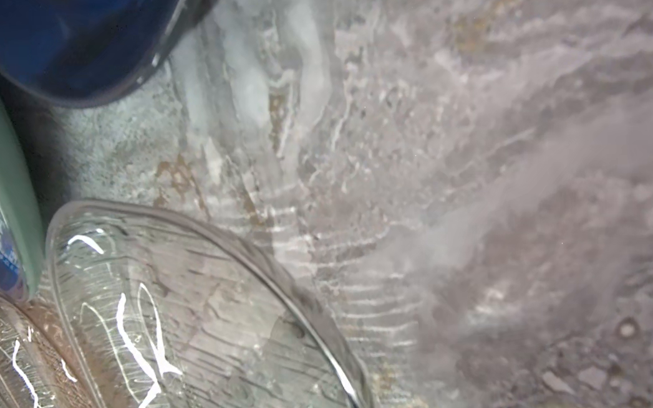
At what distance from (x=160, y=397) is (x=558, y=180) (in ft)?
0.62

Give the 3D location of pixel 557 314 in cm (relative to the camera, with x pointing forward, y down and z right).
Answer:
(7.4, 2.0, 4.4)

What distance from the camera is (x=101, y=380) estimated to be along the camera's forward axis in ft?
0.72

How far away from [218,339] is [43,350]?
17.0cm

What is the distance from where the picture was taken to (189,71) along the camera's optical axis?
0.375 ft

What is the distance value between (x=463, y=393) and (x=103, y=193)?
139mm

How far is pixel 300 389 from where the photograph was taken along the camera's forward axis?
0.420 ft

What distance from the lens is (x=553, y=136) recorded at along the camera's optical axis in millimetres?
67

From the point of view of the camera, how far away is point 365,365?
10.9 cm

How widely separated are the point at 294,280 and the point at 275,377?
0.04m

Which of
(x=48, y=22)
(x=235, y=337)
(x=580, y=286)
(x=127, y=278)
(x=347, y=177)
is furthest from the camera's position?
(x=127, y=278)

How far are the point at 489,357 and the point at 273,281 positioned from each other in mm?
62

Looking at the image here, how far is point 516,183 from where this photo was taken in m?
0.07

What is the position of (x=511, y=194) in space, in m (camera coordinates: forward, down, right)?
(0.073, -0.002, 0.034)

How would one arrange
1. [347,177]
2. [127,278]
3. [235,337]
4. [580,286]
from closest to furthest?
[580,286] < [347,177] < [235,337] < [127,278]

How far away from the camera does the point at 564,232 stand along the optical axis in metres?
0.07

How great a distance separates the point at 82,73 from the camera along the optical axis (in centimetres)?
10.9

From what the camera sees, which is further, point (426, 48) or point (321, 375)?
point (321, 375)

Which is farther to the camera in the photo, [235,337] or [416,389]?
[235,337]

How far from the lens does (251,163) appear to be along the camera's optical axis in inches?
4.38

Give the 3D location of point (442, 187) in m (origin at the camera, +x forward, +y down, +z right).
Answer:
(0.081, -0.003, 0.023)

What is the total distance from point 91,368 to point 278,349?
0.14 m

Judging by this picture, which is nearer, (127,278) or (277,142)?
(277,142)
